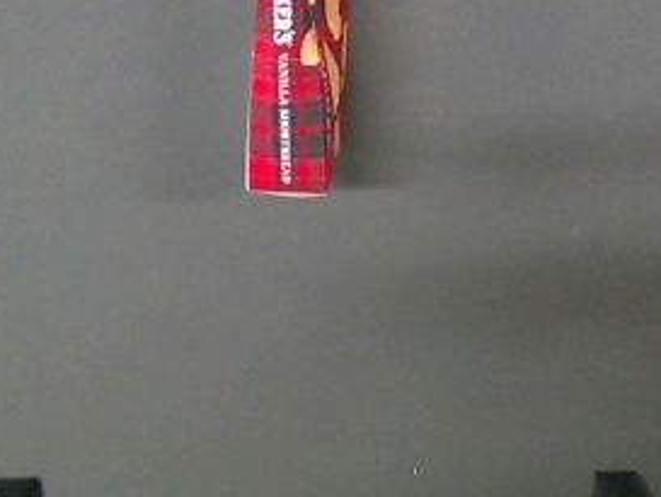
Give me the range from the camera to the spot at [85, 369]. (Unit: m) Number only.

0.64

Which of the spot at [441, 8] and the spot at [10, 473] is at the front, depth-wise?

spot at [441, 8]

Using depth, how far is the spot at [398, 263] from the spot at [10, 473]? (Unit: m) Number only.

0.31

How far from the camera would you say the spot at [262, 204] is? (Unit: m) Number only.

0.59

